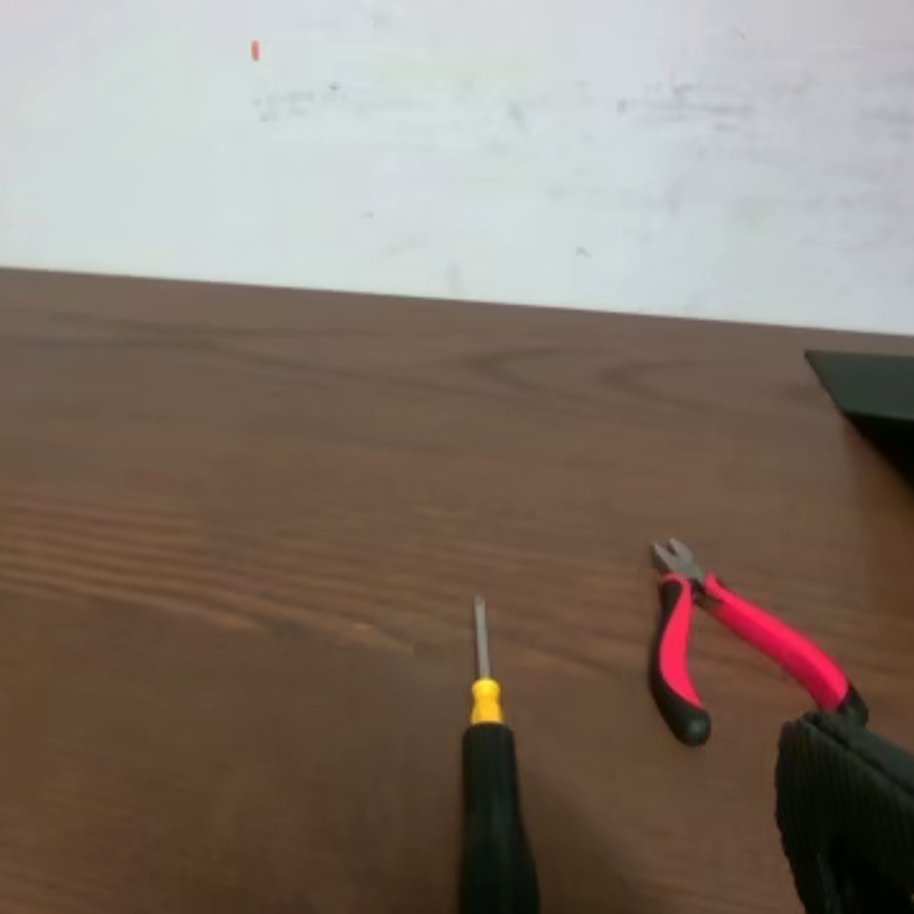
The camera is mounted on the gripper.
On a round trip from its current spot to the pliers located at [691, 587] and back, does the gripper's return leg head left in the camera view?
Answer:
yes
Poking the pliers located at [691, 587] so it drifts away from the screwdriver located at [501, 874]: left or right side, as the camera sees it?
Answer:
left
